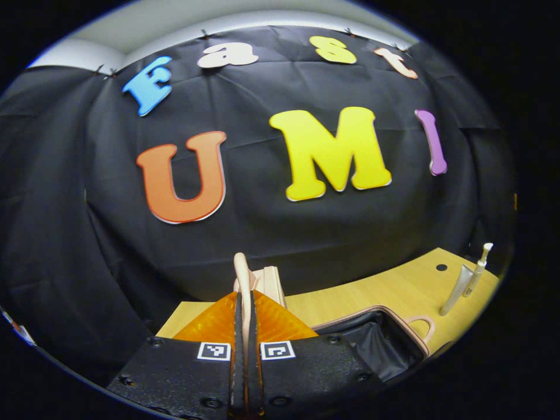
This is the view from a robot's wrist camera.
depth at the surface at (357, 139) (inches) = 19.9
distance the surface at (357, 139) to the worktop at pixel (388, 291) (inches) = 21.1
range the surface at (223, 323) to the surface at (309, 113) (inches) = 23.1
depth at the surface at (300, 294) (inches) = 21.0
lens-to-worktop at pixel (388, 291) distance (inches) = 17.6
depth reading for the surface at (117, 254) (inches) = 16.9
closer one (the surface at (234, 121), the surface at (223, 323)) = surface at (223, 323)
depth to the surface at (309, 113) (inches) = 19.2
